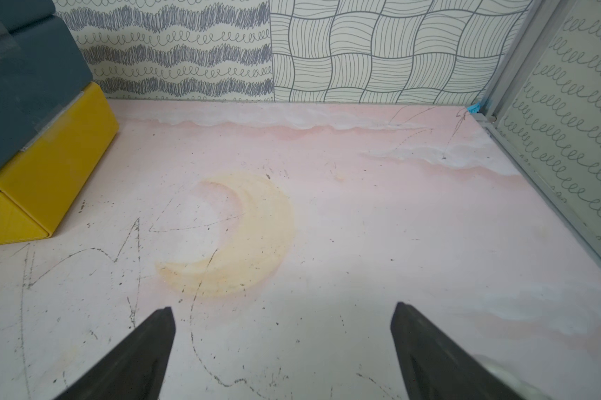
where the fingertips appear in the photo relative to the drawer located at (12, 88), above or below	below
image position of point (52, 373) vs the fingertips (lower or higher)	lower
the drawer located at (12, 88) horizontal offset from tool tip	25.2 cm to the left
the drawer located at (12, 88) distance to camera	21.9 cm
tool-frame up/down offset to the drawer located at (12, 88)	6.5 cm up
